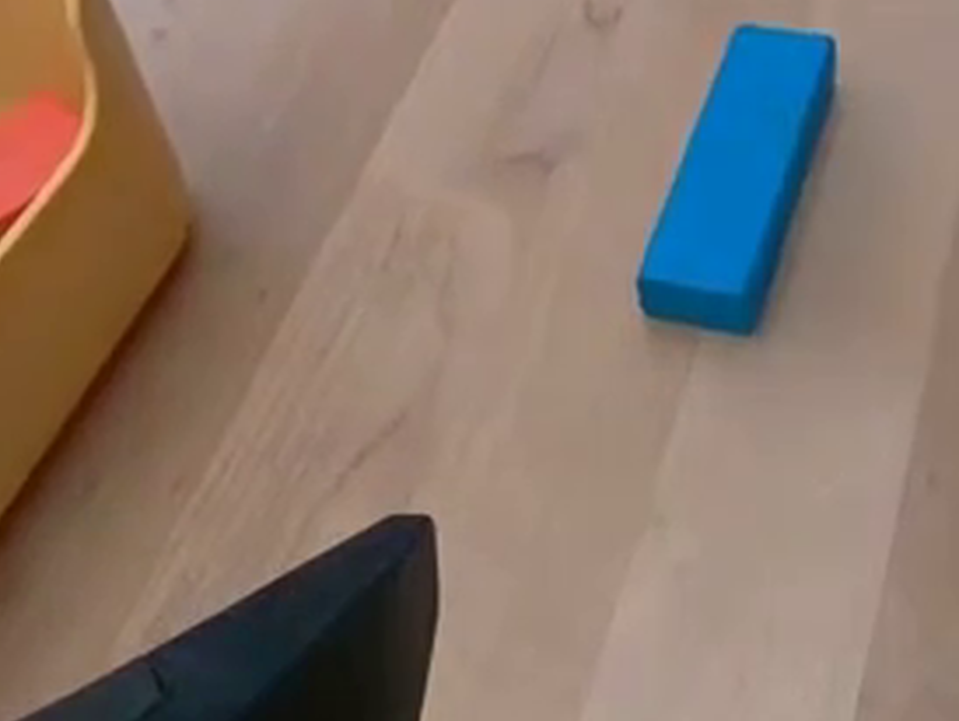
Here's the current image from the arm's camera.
To bring the orange-red block at (x=1, y=162) to the blue brick at (x=733, y=197), should the robot move it toward the left or the right side of the image?
A) right
B) left
A)

Is the blue brick at (x=733, y=197) narrower than a width of 4.8 centimetres?
A) No
B) Yes
B)

